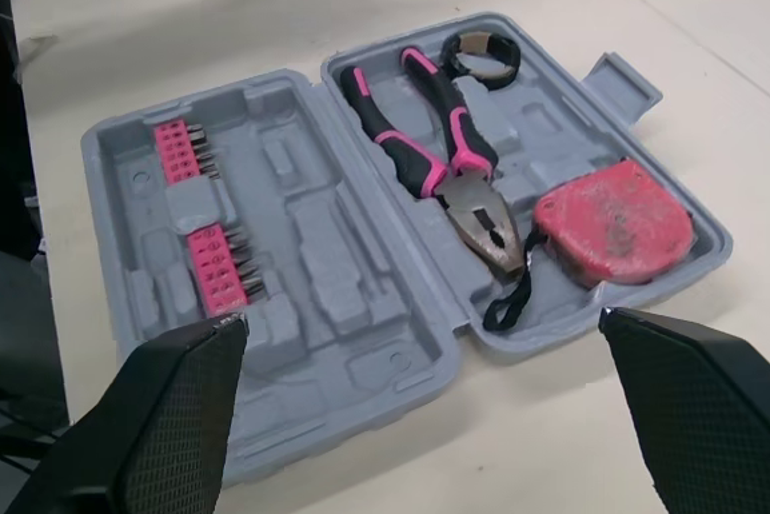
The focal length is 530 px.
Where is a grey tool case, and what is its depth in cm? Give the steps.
Position in the image: (374, 283)
Opposite edges: (113, 329), (659, 93)
Size in pixels = sqrt((659 - 113)**2 + (329 - 93)**2) = 595 px
True size ~ 26.2 cm
Distance = focal length * true size / size in pixels = 530 * 26.2 / 595 = 23.3 cm
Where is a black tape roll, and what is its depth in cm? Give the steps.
Position in the image: (481, 43)
Opposite edges: (444, 47), (518, 69)
Size in pixels = sqrt((518 - 444)**2 + (69 - 47)**2) = 77 px
True size ~ 4.4 cm
Distance = focal length * true size / size in pixels = 530 * 4.4 / 77 = 30.3 cm
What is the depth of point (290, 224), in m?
0.24
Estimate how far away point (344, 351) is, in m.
0.21
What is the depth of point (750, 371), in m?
0.07
